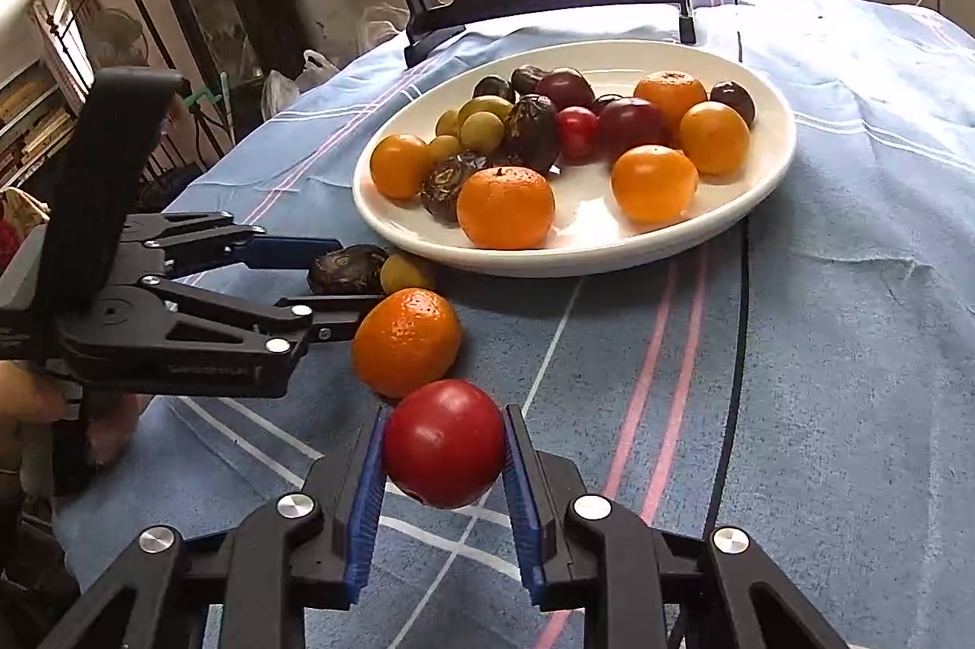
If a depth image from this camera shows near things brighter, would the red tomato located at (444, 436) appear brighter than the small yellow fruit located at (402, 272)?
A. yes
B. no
A. yes
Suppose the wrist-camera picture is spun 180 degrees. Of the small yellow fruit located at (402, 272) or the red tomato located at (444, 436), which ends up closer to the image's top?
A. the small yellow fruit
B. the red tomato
B. the red tomato
